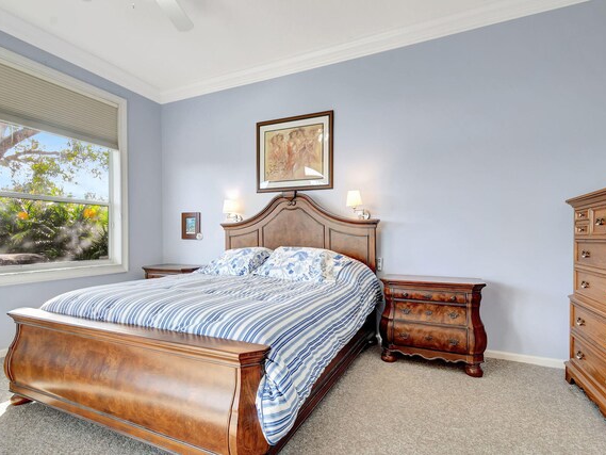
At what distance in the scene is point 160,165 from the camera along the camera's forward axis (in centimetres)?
452

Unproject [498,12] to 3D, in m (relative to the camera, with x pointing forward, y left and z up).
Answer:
(2.69, -1.74, 1.91)

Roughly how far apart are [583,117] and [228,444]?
3.37 meters

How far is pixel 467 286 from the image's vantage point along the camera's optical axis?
7.81ft

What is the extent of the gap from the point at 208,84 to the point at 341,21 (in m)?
2.01

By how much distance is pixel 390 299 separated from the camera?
8.74 feet

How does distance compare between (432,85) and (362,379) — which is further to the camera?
(432,85)

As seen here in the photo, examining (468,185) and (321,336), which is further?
(468,185)

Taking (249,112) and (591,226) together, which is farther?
(249,112)

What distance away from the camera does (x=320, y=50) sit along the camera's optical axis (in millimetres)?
3395

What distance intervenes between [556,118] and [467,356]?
2.11m

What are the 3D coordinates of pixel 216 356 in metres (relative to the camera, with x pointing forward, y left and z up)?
(1.31, 0.36, -0.54)

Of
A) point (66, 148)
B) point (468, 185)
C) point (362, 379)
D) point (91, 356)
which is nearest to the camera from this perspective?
point (91, 356)

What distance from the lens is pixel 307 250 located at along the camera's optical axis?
120 inches

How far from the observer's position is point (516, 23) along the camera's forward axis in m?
2.66

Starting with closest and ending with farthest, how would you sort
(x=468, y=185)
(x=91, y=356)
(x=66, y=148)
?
(x=91, y=356)
(x=468, y=185)
(x=66, y=148)

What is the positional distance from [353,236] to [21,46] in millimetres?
3691

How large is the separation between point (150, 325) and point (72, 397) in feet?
2.02

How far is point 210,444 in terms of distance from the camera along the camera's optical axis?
1305 millimetres

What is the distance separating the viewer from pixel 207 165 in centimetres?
420

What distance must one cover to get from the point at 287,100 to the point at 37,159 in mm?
2701

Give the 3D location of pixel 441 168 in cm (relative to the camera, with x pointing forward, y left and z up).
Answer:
(292, -133, 56)

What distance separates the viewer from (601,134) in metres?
2.42
